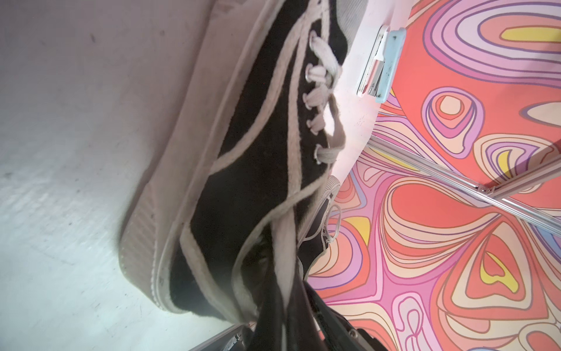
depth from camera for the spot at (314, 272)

706 millimeters

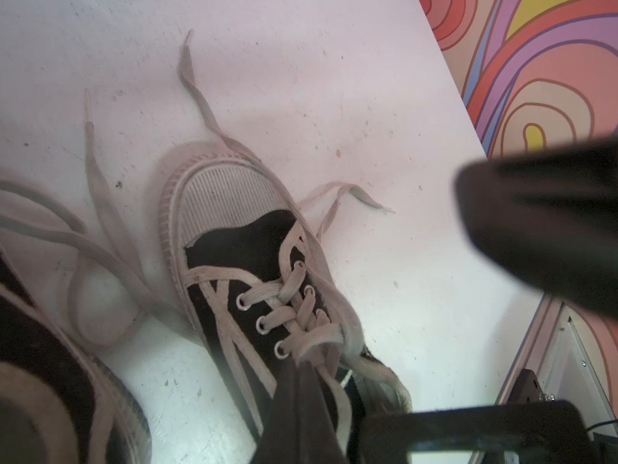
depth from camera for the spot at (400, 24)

380 millimeters

